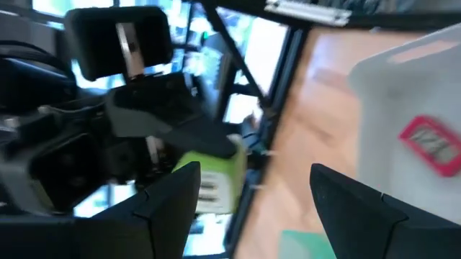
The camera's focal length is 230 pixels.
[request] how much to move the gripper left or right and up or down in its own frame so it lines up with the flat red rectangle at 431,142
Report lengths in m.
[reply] 0.200 m right, 0.039 m down
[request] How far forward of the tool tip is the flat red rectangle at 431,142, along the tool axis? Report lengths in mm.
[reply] 130 mm
